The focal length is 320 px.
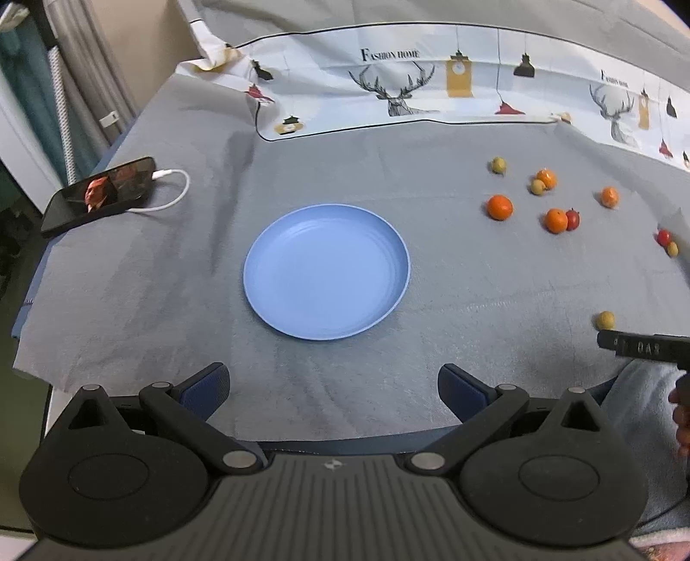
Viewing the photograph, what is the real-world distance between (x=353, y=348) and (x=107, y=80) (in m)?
0.984

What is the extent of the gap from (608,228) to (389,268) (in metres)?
0.400

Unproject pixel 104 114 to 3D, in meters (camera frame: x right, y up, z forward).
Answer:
(-0.592, 0.444, 0.565)

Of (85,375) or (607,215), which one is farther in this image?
(607,215)

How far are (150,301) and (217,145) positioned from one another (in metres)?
0.252

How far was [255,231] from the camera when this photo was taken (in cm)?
43.3

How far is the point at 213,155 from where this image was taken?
39.0cm

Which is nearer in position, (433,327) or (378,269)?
(433,327)

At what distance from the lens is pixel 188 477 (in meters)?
0.051

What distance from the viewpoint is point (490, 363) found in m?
0.316

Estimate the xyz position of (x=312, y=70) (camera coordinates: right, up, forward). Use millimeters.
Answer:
(-51, 454, 557)

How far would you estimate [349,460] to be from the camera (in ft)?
0.198

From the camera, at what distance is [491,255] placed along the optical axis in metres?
0.387

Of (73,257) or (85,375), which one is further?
(73,257)

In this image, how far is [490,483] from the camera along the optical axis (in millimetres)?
49

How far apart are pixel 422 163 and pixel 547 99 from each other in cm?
44.5

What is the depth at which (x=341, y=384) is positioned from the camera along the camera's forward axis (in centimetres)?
32.3
